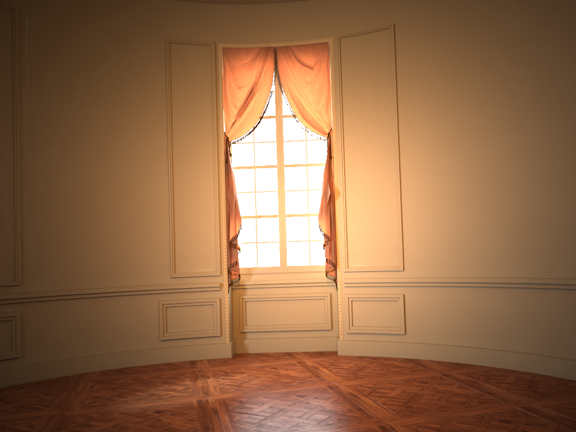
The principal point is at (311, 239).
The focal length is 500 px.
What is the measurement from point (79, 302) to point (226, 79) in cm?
308

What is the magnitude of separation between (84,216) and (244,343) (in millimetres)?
2355

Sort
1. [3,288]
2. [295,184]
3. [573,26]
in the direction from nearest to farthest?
[573,26] < [3,288] < [295,184]

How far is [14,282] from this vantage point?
492cm

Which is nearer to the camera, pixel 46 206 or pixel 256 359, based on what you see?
pixel 46 206

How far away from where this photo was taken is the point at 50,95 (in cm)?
526

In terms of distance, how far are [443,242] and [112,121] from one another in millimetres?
3906

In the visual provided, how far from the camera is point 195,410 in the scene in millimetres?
3854

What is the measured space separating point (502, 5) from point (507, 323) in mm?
3144

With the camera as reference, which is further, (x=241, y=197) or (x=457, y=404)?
(x=241, y=197)

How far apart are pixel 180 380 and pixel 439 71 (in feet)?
13.7

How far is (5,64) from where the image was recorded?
4974 mm

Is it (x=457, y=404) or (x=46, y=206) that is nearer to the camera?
(x=457, y=404)

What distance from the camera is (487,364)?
16.4 feet

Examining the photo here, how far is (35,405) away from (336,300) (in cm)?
333

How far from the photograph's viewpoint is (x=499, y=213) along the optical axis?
16.3ft

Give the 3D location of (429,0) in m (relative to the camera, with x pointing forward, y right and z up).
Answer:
(5.47, 1.30, 2.62)

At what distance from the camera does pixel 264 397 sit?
4137mm

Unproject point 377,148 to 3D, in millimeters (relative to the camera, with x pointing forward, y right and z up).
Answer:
(5748, 762, 1040)

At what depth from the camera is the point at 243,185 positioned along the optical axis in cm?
622

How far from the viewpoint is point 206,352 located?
229 inches

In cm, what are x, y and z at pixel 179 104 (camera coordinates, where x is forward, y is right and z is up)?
(590, -156, 159)

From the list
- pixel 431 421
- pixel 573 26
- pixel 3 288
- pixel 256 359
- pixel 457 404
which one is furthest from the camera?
pixel 256 359
